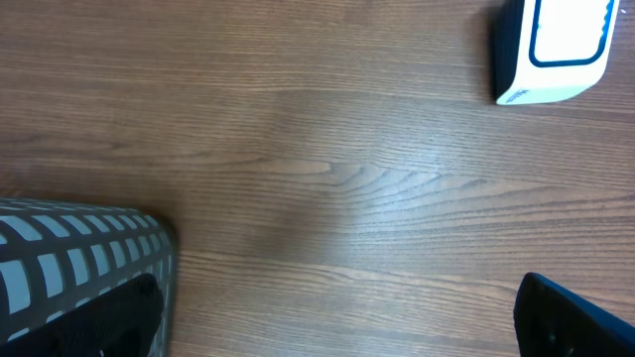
How much distance separates the camera from the spot at (253, 160)? Answer in millimeters.
392 mm
How much distance separates the camera from the spot at (419, 333)? Answer in millimeters.
381 mm
How much distance separates the camera from the spot at (223, 89)? Answer in millimeters.
395 mm
How much distance separates the camera from the spot at (171, 219)? Answer in millimeters.
394 mm
How much distance separates the camera from the spot at (452, 161)? Answer in millimeters.
383 mm
How much distance separates the camera from the spot at (75, 26)? Answer in millimeters.
404 mm
